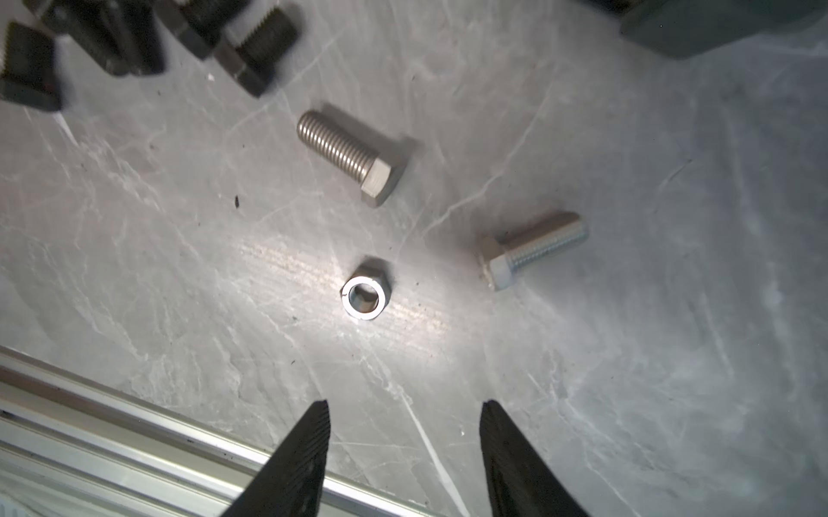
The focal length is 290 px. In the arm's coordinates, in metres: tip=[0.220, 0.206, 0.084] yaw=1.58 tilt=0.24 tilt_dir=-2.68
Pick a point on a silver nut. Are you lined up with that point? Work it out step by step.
Silver nut: at (366, 291)
Going straight down, the gripper lands at: (415, 310)
Error right in the image ≈ -0.027 m
Error up in the image ≈ 0.010 m
Image right, in the arm's axes = (cos(yaw), sin(yaw)) = (cos(1.58), sin(1.58)) = (-0.009, 1.000)
Image up, in the arm's axes = (-sin(yaw), cos(yaw)) = (-1.000, -0.009)
Move = error right × image right + error up × image up = -0.027 × (-0.009, 1.000) + 0.010 × (-1.000, -0.009) = (-0.010, -0.027) m
Target = tip + move = (0.220, 0.206) + (-0.010, -0.027) = (0.210, 0.179) m
Length of the move = √((-0.010)² + (-0.027)²) = 0.029 m
Lined up (within 0.02 m)? 0.029 ≥ 0.02, so no
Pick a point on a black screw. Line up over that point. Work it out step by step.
Black screw: at (248, 61)
Going straight down, the gripper lands at: (415, 310)
Error right in the image ≈ -0.071 m
Error up in the image ≈ 0.115 m
Image right, in the arm's axes = (cos(yaw), sin(yaw)) = (cos(1.58), sin(1.58)) = (-0.009, 1.000)
Image up, in the arm's axes = (-sin(yaw), cos(yaw)) = (-1.000, -0.009)
Move = error right × image right + error up × image up = -0.071 × (-0.009, 1.000) + 0.115 × (-1.000, -0.009) = (-0.114, -0.072) m
Target = tip + move = (0.220, 0.206) + (-0.114, -0.072) = (0.106, 0.134) m
Length of the move = √((-0.114)² + (-0.072)²) = 0.135 m
Lined up to begin with (within 0.02 m)? 0.135 ≥ 0.02, so no
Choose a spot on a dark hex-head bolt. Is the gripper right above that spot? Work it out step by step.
Dark hex-head bolt: at (194, 20)
Going straight down, the gripper lands at: (415, 310)
Error right in the image ≈ -0.094 m
Error up in the image ≈ 0.131 m
Image right, in the arm's axes = (cos(yaw), sin(yaw)) = (cos(1.58), sin(1.58)) = (-0.009, 1.000)
Image up, in the arm's axes = (-sin(yaw), cos(yaw)) = (-1.000, -0.009)
Move = error right × image right + error up × image up = -0.094 × (-0.009, 1.000) + 0.131 × (-1.000, -0.009) = (-0.130, -0.095) m
Target = tip + move = (0.220, 0.206) + (-0.130, -0.095) = (0.090, 0.111) m
Length of the move = √((-0.130)² + (-0.095)²) = 0.161 m
Lined up (within 0.02 m)? 0.161 ≥ 0.02, so no
